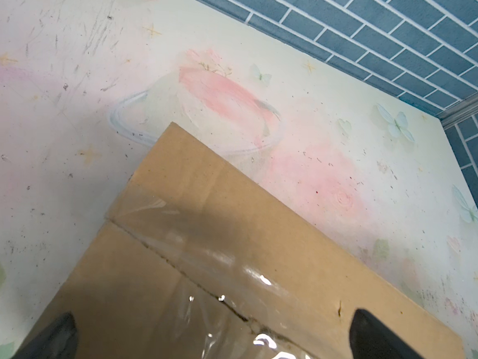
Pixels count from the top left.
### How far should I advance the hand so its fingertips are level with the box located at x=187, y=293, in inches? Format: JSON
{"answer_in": 1.5}

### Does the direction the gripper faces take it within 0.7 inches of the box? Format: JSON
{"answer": false}

